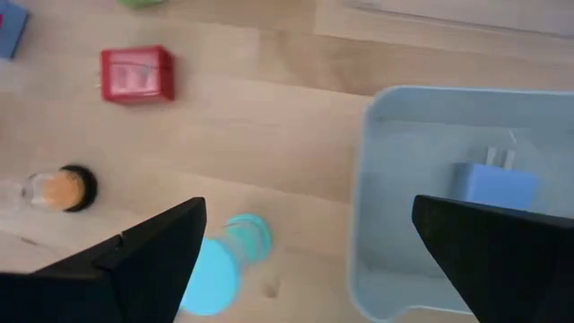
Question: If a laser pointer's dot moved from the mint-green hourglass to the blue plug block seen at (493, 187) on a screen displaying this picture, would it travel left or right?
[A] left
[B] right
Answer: [B]

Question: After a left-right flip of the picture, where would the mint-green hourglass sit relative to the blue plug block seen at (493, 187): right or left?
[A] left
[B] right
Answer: [B]

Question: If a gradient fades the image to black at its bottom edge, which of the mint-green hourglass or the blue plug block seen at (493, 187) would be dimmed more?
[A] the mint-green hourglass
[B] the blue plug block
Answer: [A]

